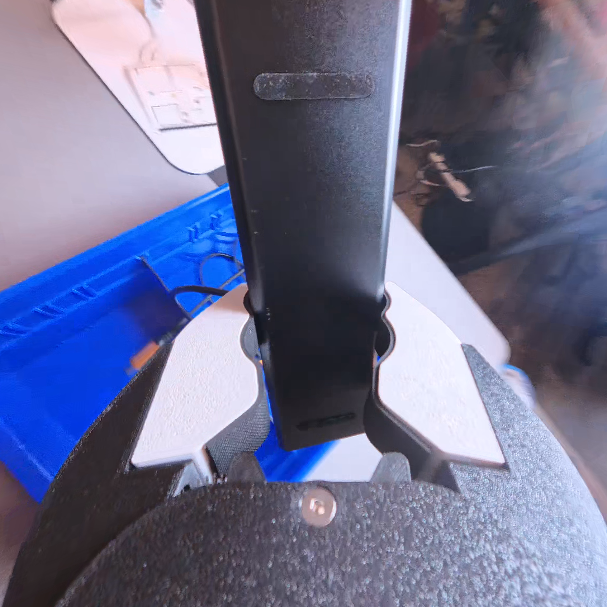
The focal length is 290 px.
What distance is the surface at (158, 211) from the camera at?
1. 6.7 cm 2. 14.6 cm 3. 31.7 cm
3

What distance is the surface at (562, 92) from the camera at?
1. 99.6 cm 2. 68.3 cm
1

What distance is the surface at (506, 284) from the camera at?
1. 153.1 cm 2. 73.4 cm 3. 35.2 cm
1

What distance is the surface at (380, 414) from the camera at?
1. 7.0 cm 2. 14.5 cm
1

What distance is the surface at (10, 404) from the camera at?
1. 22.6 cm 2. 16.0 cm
1

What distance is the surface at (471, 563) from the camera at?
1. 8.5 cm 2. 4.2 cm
2

